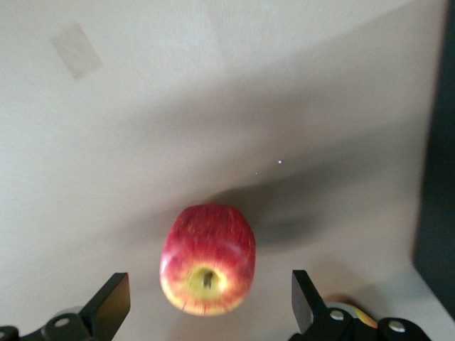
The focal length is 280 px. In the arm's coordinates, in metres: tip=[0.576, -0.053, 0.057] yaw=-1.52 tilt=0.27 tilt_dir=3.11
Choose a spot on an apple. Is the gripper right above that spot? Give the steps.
Apple: pixel (209, 250)
Spot straight below the gripper: (213, 269)
Offset right in the image ≈ -0.002 m
Offset up in the image ≈ 0.013 m
Image right, in the arm's axes = (cos(yaw), sin(yaw)) = (cos(-1.52), sin(-1.52)) = (0.051, -0.999)
Image up, in the arm's axes = (-sin(yaw), cos(yaw)) = (0.999, 0.051)
Move = offset right × image right + offset up × image up = -0.002 × (0.051, -0.999) + 0.013 × (0.999, 0.051) = (0.013, 0.003) m
Target = tip + move = (0.576, -0.053) + (0.013, 0.003) = (0.589, -0.050) m
Length of the move = √(0.013² + 0.003²) = 0.013 m
Lined up (within 0.02 m)? 0.013 < 0.02, so yes
